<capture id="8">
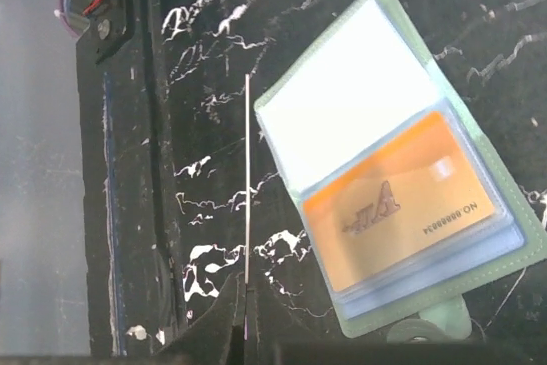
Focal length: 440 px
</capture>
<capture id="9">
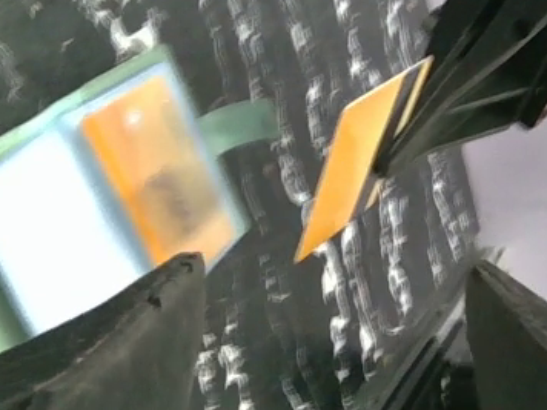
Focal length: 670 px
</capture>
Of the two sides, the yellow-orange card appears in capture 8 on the right.
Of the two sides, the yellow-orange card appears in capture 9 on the left.
